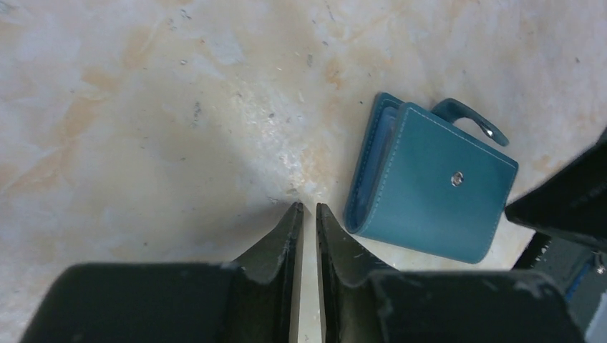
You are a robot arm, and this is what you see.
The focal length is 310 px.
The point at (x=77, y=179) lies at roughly 112mm from the camera.
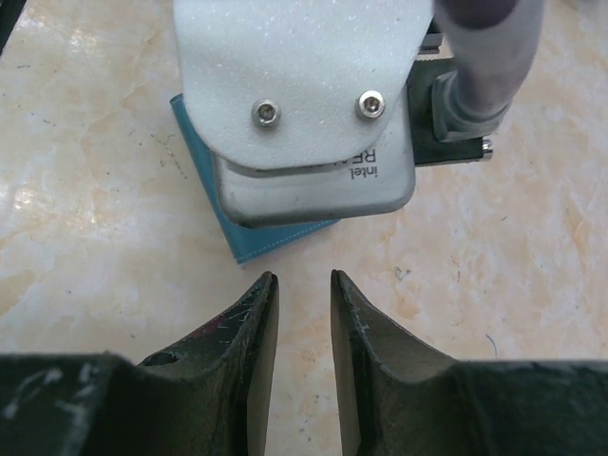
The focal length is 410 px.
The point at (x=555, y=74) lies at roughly 397mm from the camera.
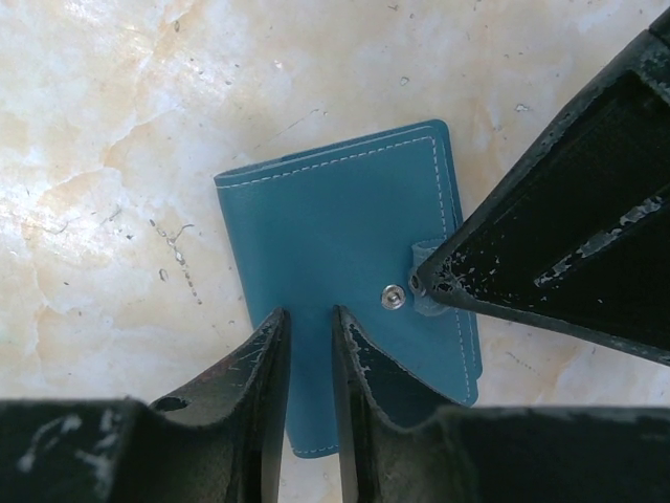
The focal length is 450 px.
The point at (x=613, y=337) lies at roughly 98mm from the camera.
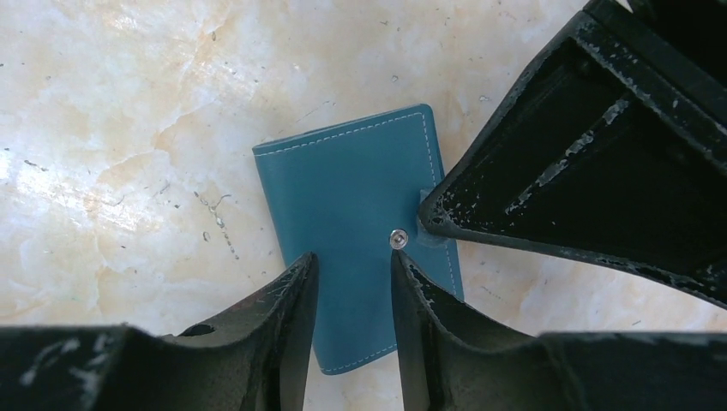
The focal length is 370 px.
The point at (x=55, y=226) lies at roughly 132mm from the camera.
